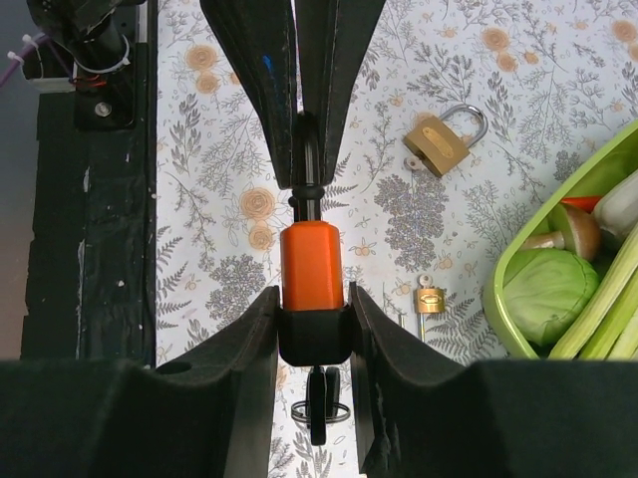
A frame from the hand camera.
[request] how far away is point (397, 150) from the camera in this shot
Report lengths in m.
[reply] approx. 0.48 m
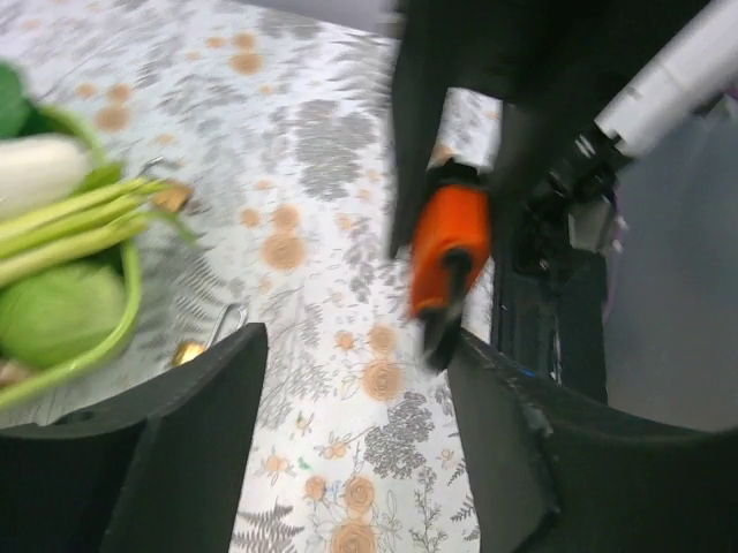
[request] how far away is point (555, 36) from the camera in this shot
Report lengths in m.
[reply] approx. 0.14 m
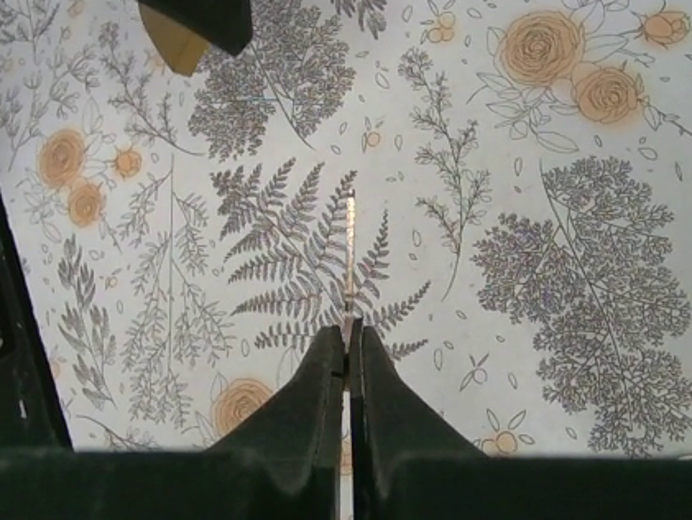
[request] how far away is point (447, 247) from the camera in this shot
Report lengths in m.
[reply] approx. 0.31 m
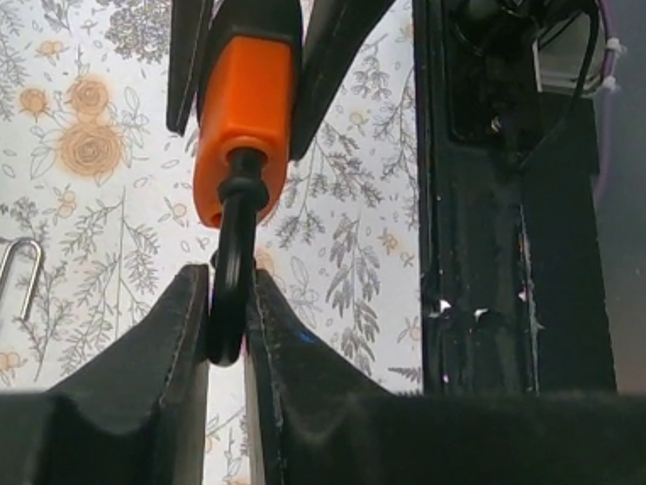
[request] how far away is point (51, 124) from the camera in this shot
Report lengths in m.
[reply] approx. 0.44 m
